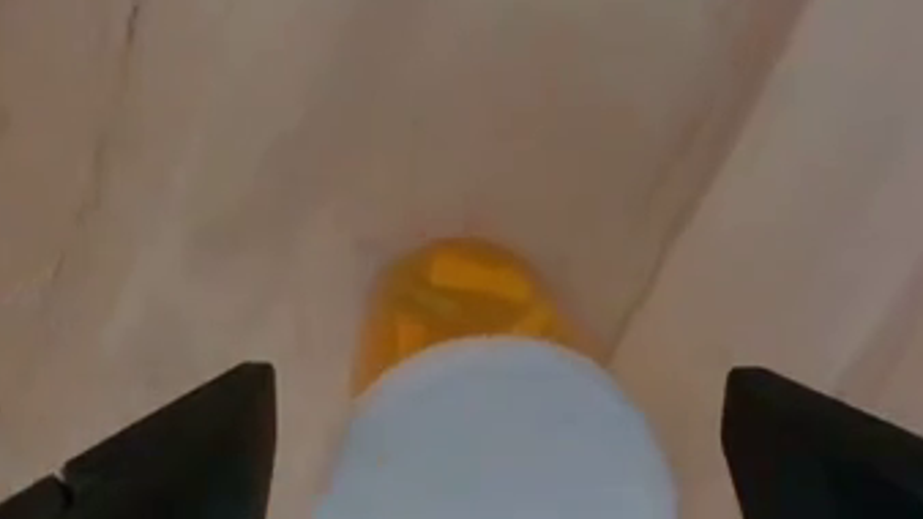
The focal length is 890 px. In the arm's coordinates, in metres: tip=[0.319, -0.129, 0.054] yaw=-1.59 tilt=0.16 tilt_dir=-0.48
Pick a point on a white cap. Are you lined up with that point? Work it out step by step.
White cap: pixel (495, 512)
Where the gripper would land: (509, 399)
Error right in the picture ~ -0.002 m
Error up in the picture ~ -0.016 m
Picture right, in the arm's axes = (cos(yaw), sin(yaw)) = (cos(-1.59), sin(-1.59)) = (-0.019, -1.000)
Picture up, in the arm's axes = (-sin(yaw), cos(yaw)) = (1.000, -0.019)
Move = error right * picture right + error up * picture up = -0.002 * (-0.019, -1.000) + (-0.016) * (1.000, -0.019) = (-0.016, 0.002) m
Goal = tip + move = (0.319, -0.129) + (-0.016, 0.002) = (0.303, -0.127) m
Distance to move = sqrt((-0.016)**2 + 0.002**2) = 0.016 m
Lined up (within 0.02 m)? 0.016 < 0.02, so yes
